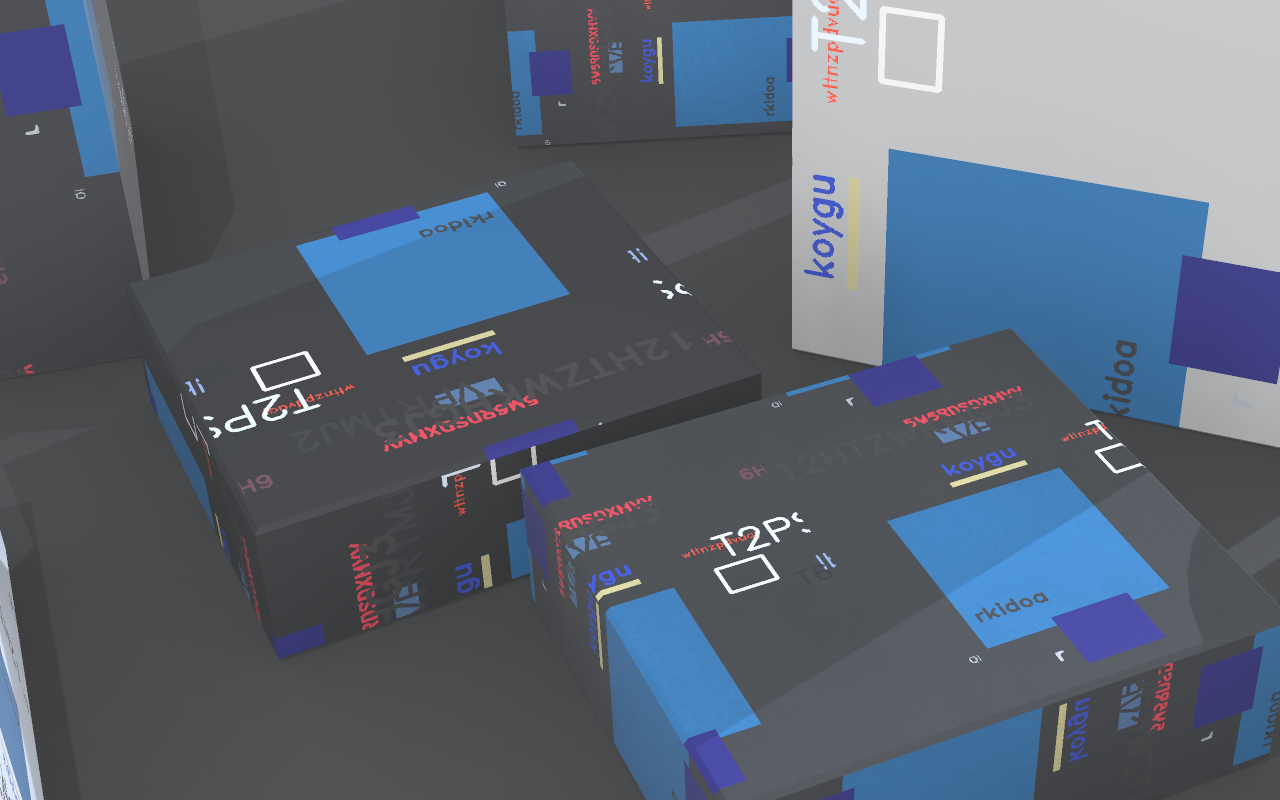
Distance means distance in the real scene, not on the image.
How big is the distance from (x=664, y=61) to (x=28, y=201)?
0.435ft

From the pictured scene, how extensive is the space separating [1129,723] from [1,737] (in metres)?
0.146

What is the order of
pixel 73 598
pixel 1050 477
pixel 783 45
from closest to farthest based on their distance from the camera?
pixel 1050 477, pixel 73 598, pixel 783 45

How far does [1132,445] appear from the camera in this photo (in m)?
0.370

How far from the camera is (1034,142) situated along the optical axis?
0.351 meters

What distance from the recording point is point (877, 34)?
1.150 ft

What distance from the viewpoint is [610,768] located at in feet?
1.038

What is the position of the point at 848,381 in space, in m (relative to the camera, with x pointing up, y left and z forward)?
(0.003, -0.032, 0.341)

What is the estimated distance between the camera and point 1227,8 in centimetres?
32.5

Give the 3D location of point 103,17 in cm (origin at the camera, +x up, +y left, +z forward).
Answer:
(7.4, 10.4, 42.6)

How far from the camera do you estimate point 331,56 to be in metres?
0.491

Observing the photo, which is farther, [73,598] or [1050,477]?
[73,598]

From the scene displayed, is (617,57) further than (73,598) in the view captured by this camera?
Yes

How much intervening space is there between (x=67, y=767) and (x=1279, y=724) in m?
0.176

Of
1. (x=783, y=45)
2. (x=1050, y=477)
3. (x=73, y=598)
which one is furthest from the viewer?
(x=783, y=45)

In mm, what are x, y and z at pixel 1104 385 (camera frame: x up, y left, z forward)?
(2, -79, 373)

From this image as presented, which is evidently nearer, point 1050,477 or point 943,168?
point 1050,477

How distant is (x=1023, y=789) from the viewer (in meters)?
0.293

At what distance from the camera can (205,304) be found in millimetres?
368

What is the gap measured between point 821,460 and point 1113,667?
5.7cm

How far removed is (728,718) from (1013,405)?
78 mm

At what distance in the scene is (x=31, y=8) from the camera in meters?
0.358

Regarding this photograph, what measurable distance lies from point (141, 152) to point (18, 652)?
0.512 feet
